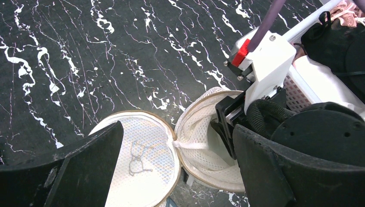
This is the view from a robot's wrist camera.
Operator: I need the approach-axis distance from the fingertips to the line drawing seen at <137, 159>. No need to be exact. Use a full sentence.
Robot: In the pointing direction, the distance still to close between the jaws and the line drawing seen at <137, 159> is 5 cm.
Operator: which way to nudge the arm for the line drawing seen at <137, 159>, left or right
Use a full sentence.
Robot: Relative to the gripper, the line drawing seen at <137, 159> is on the left.
